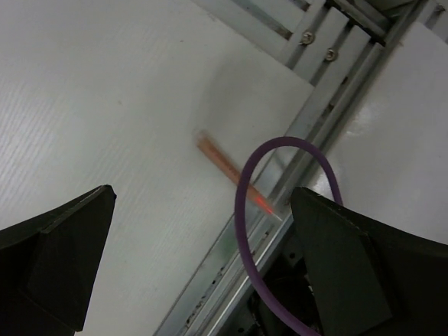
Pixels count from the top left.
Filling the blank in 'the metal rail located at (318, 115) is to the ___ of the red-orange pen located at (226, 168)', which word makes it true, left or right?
Right
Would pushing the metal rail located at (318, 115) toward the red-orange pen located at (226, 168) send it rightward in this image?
No
